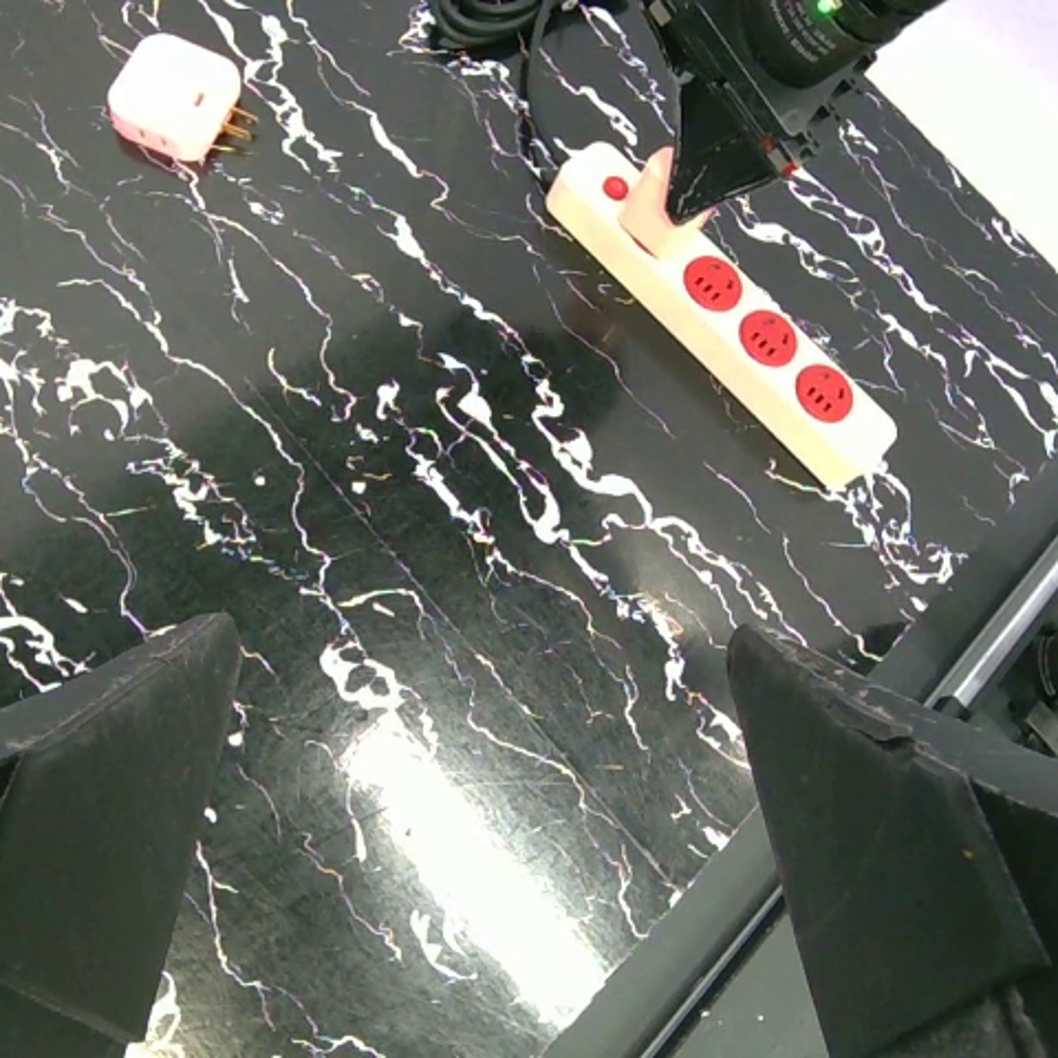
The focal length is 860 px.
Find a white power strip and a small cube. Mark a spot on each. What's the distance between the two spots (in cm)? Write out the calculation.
White power strip: pixel (684, 281), depth ≈ 49.2 cm
Small cube: pixel (175, 93), depth ≈ 46.3 cm
Offset across the image ≈ 29.8 cm
Depth offset = 49.2 - 46.3 = 2.9 cm
Distance = sqrt(offset across the image^2 + depth offset^2) = sqrt(29.8^2 + 2.9^2) = 29.9 cm
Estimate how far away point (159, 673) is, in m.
0.12
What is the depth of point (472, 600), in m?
0.43
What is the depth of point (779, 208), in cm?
56.6
